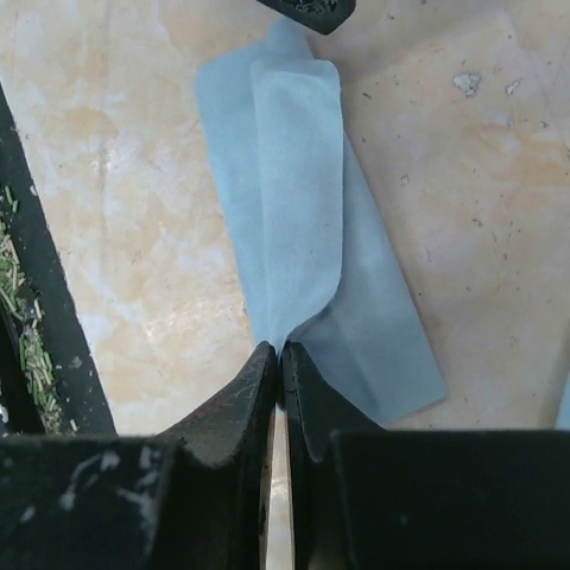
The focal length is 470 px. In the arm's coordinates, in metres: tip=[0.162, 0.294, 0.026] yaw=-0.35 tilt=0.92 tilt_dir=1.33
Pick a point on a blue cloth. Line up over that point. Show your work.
Blue cloth: pixel (293, 202)
Spot straight below the gripper: (288, 347)
Gap right in the picture ~ 0.002 m
Gap up in the picture ~ 0.051 m
Picture right, in the arm's axes = (cos(yaw), sin(yaw)) = (cos(-0.35), sin(-0.35)) = (0.939, -0.343)
Picture up, in the arm's axes = (-sin(yaw), cos(yaw)) = (0.343, 0.939)
Move = gap right * picture right + gap up * picture up = 0.002 * (0.939, -0.343) + 0.051 * (0.343, 0.939) = (0.019, 0.047) m
Goal = tip + move = (0.162, 0.294) + (0.019, 0.047) = (0.181, 0.341) m
Length of the move = sqrt(0.019**2 + 0.047**2) = 0.051 m
Already lined up (within 0.02 m)? 0.051 >= 0.02, so no
